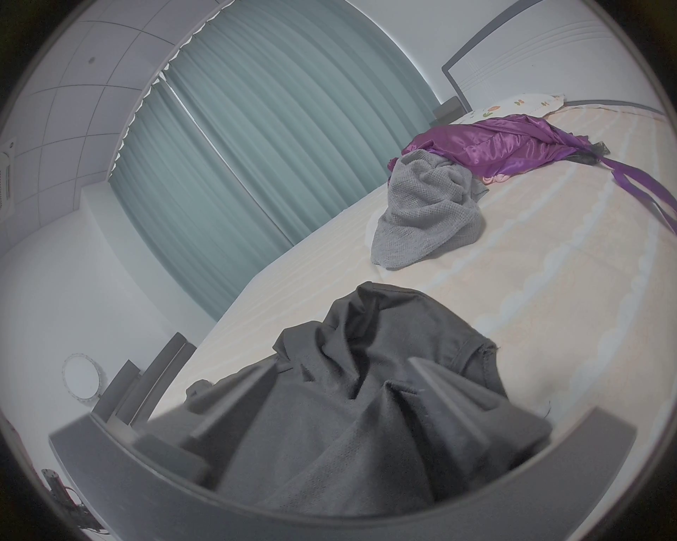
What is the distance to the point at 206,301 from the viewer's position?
2004 millimetres

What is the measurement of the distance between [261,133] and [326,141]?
0.526 metres

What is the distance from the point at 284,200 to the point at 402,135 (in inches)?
42.24

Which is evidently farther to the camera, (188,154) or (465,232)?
(188,154)

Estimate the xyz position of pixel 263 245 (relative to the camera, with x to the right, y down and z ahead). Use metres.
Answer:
(-0.693, -0.238, 1.615)

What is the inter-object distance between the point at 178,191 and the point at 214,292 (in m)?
1.194

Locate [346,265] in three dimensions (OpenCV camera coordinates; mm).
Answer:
(17, -11, 369)

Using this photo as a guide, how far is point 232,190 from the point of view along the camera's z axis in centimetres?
137.8

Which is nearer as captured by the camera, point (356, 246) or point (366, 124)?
point (356, 246)

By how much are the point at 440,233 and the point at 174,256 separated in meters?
2.564

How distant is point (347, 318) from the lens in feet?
0.540

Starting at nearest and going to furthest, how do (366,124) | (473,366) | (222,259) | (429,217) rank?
(473,366)
(429,217)
(366,124)
(222,259)

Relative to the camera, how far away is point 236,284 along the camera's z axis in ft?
6.054

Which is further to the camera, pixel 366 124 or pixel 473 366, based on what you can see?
pixel 366 124

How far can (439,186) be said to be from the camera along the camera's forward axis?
0.655 feet

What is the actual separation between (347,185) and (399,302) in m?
1.362

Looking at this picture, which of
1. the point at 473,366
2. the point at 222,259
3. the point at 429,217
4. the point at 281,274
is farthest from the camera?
the point at 222,259

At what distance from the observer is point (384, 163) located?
1256 mm

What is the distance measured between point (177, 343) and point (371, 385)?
8.139ft

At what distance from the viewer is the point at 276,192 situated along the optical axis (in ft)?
4.564

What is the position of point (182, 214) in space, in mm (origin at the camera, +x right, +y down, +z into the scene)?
(-1610, -585, 1483)

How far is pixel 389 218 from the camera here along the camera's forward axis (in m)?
0.253

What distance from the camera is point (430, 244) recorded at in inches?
7.88
